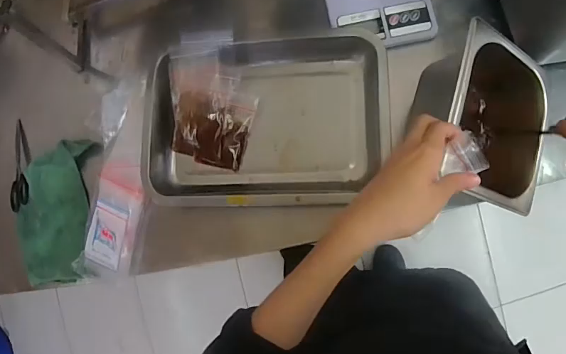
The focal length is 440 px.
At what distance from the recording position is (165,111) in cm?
56.4

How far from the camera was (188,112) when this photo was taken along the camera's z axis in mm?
565

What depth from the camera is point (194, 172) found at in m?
0.58

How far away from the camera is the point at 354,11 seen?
54.2 cm

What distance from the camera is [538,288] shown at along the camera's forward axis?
1212 mm

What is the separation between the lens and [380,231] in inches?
12.55

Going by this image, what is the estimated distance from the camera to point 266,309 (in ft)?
1.18

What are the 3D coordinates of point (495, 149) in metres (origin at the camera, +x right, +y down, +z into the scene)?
(0.254, -0.032, 0.482)

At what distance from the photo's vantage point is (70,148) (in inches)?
23.93

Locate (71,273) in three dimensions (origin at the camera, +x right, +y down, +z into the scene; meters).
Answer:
(-0.320, 0.140, 0.584)

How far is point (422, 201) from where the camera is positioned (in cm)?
31.4
